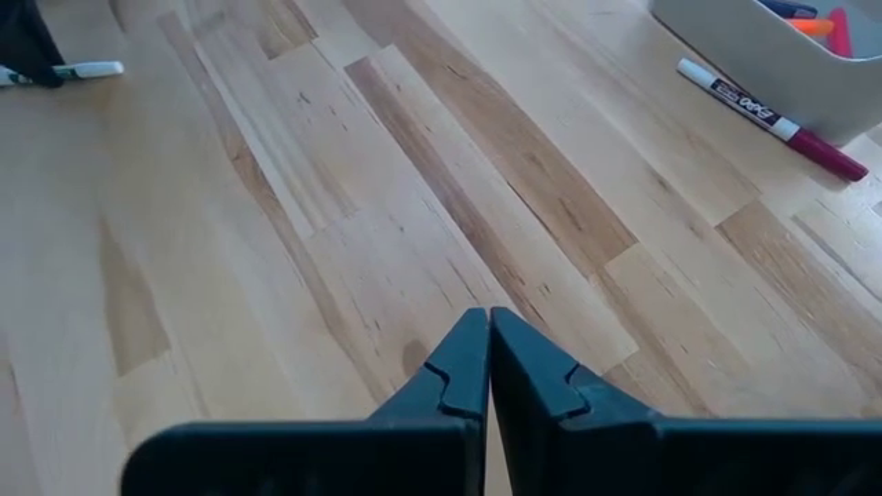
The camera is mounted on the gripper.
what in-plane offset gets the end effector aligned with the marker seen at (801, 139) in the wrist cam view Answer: right: 218 mm; up: 20 mm
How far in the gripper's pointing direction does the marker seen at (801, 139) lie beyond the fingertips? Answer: approximately 200 mm
